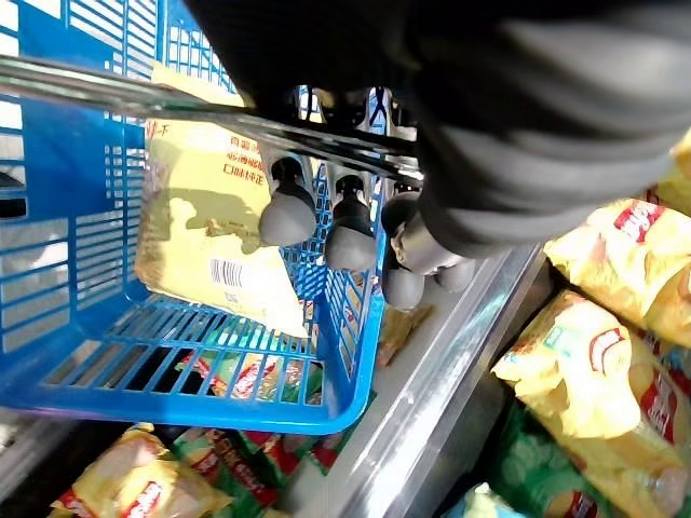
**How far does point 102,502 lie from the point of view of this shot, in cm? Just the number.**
45.7

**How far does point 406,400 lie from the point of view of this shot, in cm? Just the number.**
34.9

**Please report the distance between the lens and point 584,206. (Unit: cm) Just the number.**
6.1

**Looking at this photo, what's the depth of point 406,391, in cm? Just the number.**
35.4

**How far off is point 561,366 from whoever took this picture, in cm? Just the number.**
38.7

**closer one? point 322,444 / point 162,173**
point 162,173

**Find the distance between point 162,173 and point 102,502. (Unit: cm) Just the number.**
46.7

